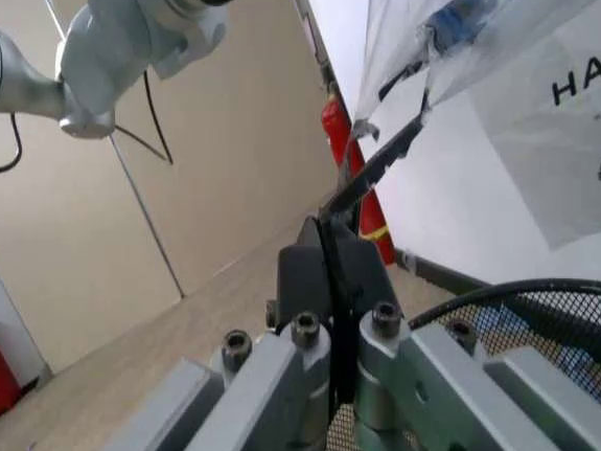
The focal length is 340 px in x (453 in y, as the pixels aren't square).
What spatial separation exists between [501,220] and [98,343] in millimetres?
2478

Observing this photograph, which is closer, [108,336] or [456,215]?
[456,215]

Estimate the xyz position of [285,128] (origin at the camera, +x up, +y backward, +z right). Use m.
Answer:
(0.439, -2.033, -0.090)

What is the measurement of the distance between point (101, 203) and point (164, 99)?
0.638 meters

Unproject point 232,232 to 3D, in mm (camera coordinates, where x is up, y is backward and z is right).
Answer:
(-36, -2111, -431)

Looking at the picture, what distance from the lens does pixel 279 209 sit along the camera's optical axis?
2.124 metres

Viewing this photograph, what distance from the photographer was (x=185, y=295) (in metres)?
2.164

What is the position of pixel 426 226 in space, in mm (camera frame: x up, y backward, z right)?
(-2, -812, 301)

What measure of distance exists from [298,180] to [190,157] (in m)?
0.662

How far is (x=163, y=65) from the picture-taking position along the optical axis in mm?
341

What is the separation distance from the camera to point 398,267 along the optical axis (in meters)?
1.028

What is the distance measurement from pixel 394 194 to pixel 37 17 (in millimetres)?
2062

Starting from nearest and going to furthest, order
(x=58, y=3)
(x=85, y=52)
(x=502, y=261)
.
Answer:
1. (x=85, y=52)
2. (x=502, y=261)
3. (x=58, y=3)

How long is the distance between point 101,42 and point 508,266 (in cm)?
65.9

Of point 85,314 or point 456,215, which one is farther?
point 85,314

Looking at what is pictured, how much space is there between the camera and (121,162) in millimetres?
1969

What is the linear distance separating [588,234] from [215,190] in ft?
6.066

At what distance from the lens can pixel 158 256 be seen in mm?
2111

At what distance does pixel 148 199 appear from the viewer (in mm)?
2011

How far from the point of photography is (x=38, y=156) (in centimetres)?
193.8

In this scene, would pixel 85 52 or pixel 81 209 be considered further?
pixel 81 209

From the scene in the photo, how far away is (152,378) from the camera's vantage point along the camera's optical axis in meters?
1.396

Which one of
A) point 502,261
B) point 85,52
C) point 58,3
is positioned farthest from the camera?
point 58,3
